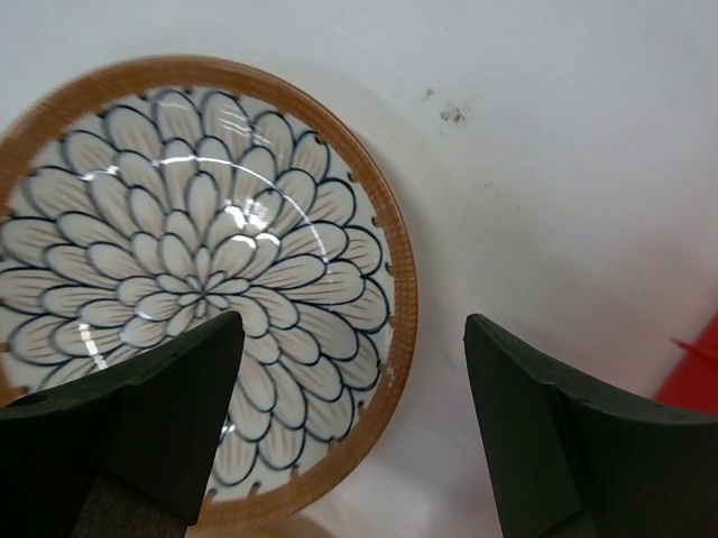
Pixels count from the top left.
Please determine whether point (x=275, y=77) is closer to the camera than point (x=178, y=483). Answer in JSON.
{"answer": false}
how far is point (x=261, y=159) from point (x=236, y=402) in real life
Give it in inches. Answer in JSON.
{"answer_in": 4.8}
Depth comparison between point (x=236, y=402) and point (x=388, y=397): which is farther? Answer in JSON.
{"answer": "point (x=236, y=402)"}
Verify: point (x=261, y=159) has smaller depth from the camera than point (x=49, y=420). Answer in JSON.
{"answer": false}
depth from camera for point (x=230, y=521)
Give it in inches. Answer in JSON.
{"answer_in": 7.6}
